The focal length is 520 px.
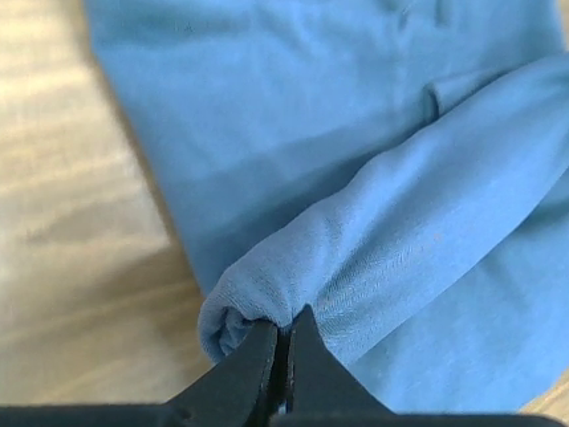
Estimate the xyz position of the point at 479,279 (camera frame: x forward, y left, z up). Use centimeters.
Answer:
(24.3, -9.4, -3.2)

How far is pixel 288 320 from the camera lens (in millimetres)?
126

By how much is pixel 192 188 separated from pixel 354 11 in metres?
0.105

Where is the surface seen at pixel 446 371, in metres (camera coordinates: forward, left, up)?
(0.231, -0.075, -0.073)

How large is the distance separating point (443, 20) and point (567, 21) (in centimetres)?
9.7

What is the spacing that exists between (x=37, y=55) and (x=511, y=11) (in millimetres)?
221

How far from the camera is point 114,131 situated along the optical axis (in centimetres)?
18.7

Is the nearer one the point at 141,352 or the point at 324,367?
the point at 324,367

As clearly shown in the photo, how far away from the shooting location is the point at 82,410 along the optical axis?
34mm

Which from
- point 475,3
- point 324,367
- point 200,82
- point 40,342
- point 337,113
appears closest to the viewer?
point 324,367

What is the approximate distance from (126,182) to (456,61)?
0.164m

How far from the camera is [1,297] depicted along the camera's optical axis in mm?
171

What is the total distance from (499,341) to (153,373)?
163 mm

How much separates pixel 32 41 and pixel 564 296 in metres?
0.264

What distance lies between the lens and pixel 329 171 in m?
0.219

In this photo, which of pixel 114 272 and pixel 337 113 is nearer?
pixel 114 272

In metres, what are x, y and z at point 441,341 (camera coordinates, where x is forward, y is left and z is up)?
(0.231, -0.072, -0.059)

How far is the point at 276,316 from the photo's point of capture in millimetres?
128

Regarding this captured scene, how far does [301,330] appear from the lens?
0.116 m

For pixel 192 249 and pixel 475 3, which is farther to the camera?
pixel 475 3

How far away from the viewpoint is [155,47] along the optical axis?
0.193 m

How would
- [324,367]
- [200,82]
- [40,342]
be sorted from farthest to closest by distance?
1. [200,82]
2. [40,342]
3. [324,367]

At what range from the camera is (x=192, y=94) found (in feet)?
0.648
